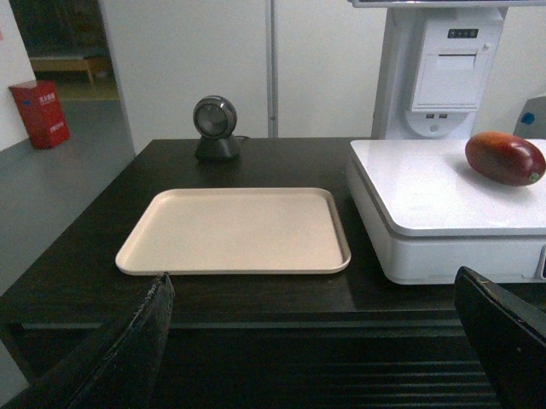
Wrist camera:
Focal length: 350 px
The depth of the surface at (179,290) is forty centimetres.
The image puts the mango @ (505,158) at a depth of forty-one centimetres.
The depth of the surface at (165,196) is fifty-nine centimetres.
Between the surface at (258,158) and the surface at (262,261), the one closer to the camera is the surface at (262,261).
